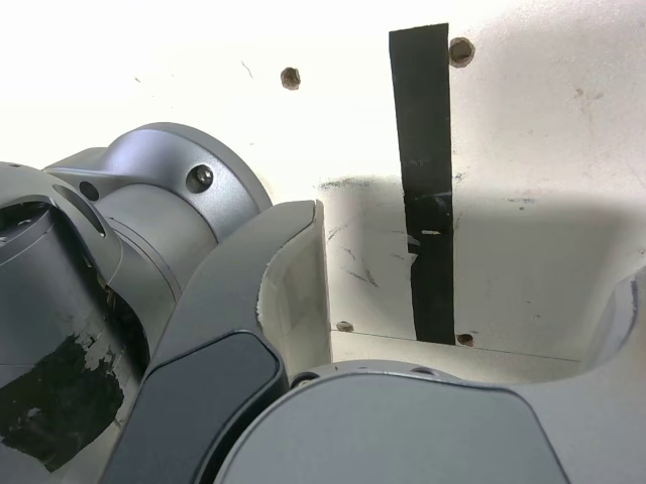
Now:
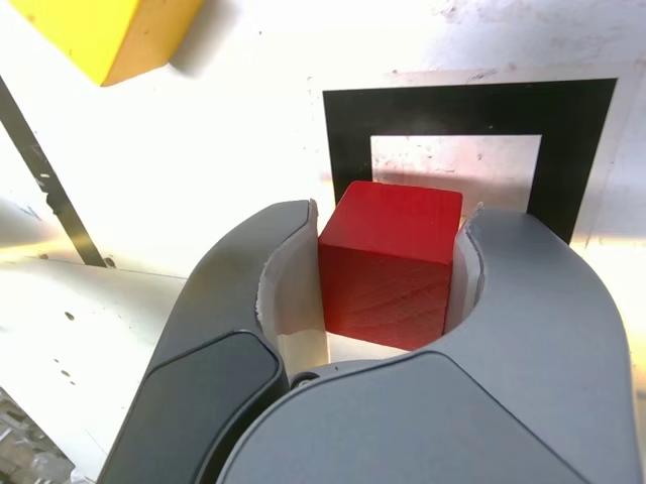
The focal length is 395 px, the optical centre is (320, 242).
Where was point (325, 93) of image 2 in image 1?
out of view
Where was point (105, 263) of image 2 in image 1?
[455, 340]
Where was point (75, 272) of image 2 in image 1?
[389, 348]
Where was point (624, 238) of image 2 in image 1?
out of view
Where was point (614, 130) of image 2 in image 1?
out of view
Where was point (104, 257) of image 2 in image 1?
[460, 333]
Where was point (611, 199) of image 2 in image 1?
out of view
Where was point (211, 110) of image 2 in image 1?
out of view
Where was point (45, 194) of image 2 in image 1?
[411, 255]
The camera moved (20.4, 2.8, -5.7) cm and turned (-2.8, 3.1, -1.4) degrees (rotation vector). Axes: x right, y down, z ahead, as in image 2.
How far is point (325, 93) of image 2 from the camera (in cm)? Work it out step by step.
In image 1: out of view, so can't triangulate
Estimated depth ≈ 15.3 cm
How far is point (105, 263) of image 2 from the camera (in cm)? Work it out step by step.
In image 1: (455, 340)
Lens distortion: small
Without the rotation = (455, 340) rotated by (2.8, -3.1, 1.4) degrees = (428, 321)
Disparity in x = 428 − 105 = 323 px
Pixels from centre = 428 − 320 = 108 px
Depth = (focal length × move right − pixels from centre × move ahead) ÷ disparity = (395 × 20.4 − 108 × (-5.7)) ÷ 323 = (8058 − (-615.6)) ÷ 323 = 8673.6 ÷ 323 = 26.9 cm
